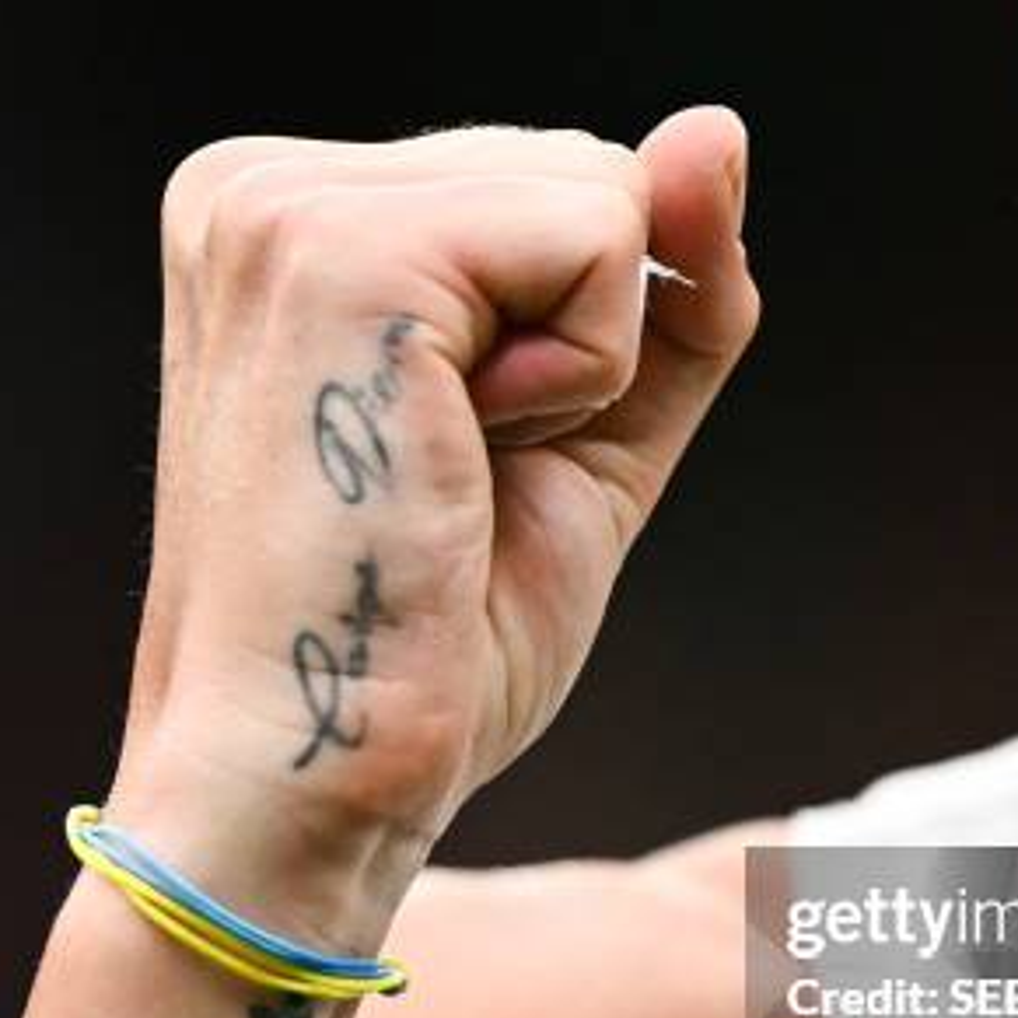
### Distance, the spot at (376, 725) to the yellow bracelet at (222, 925)? Use centimeters. Roughly is fine. Return JSON.
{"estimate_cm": 4}

### farther from camera: the spot at (495, 935) or the yellow bracelet at (222, 925)? Return JSON.
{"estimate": "spot at (495, 935)"}

### Let me know the depth of the blue bracelet at (218, 911). Use centimeters. Roughly is fine. Return JSON.
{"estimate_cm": 72}

